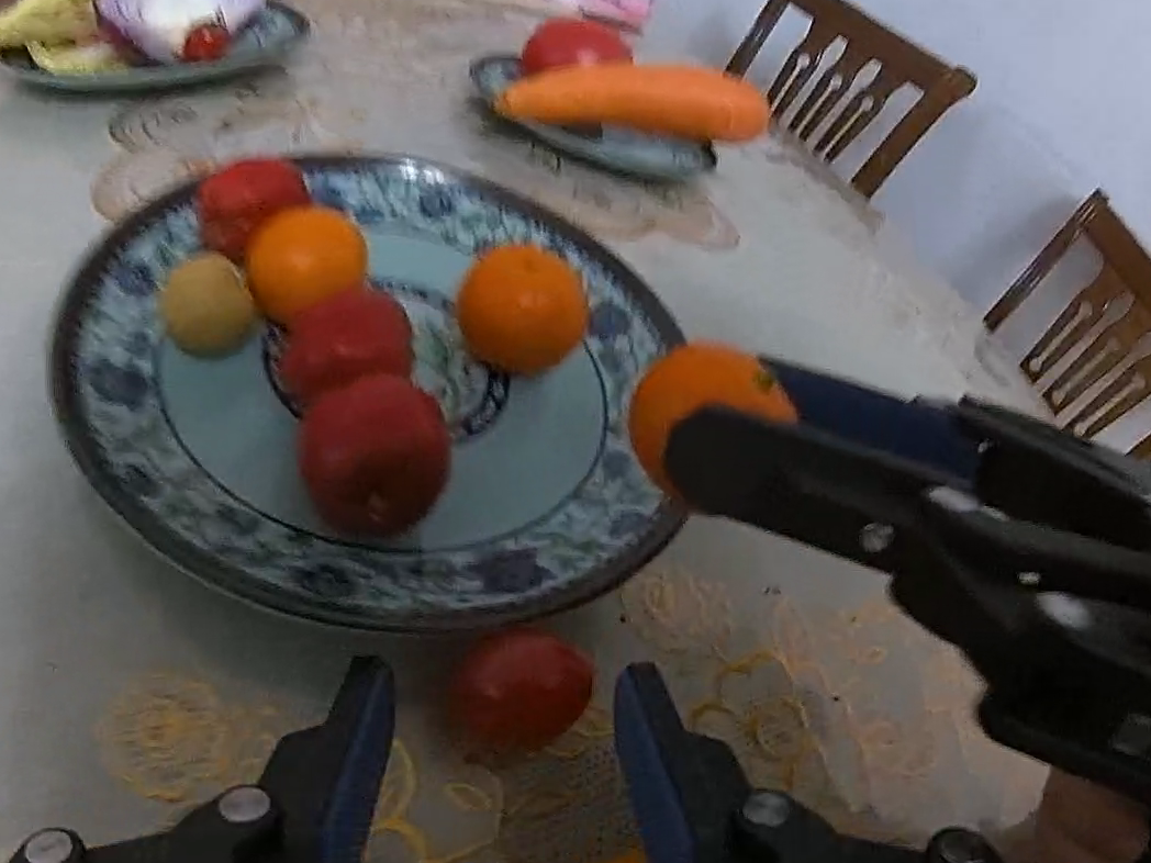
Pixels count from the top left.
Is the small plate near x=274, y=30 farther from the camera than the orange near x=524, y=302? Answer farther if so, closer if not. Return JSON.
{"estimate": "farther"}
Taking the orange near x=524, y=302 as the starting point, is the carrot up or down in the frame? Return JSON.
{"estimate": "up"}
Versus the small plate near x=274, y=30, is the orange near x=524, y=302 further right or further left in the image? Return JSON.
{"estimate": "right"}
Which way across the photo must the carrot be dragged so that it reaches the orange near x=524, y=302? Answer right or left. Return JSON.
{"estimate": "left"}
